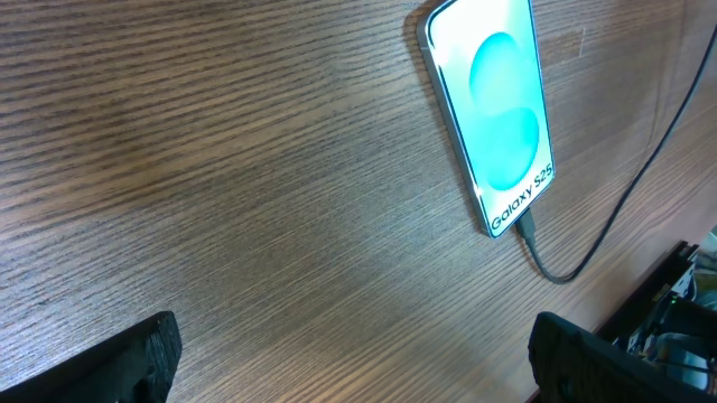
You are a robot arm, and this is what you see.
more distant: the spot at pixel (404,339) or the spot at pixel (657,139): spot at pixel (657,139)
shallower of the spot at pixel (408,207) and the spot at pixel (694,233): spot at pixel (408,207)
the spot at pixel (266,134)/the spot at pixel (620,136) farther from lens: spot at pixel (620,136)
lens-to-spot at pixel (362,278) distance (millimeters): 186
